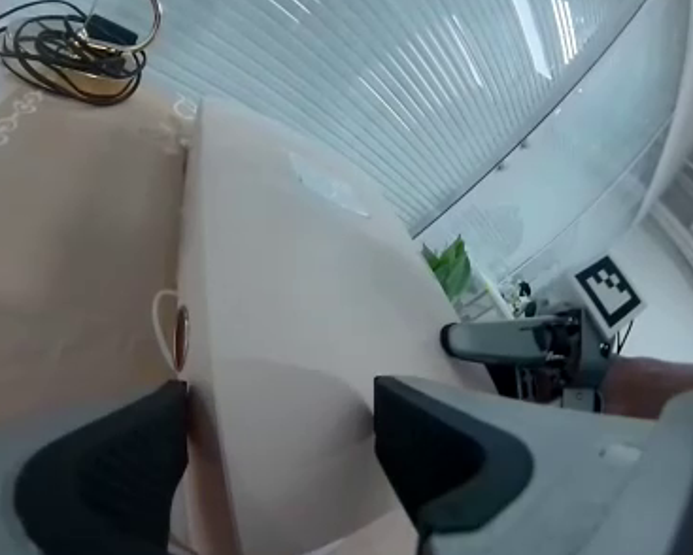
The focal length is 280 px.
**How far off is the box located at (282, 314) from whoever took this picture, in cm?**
10.9

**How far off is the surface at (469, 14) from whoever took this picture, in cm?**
41.3

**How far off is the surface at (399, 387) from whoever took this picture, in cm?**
8.9

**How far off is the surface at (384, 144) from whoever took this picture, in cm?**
60.1

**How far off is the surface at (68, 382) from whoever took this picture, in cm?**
8.5

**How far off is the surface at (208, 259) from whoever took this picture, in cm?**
10.2

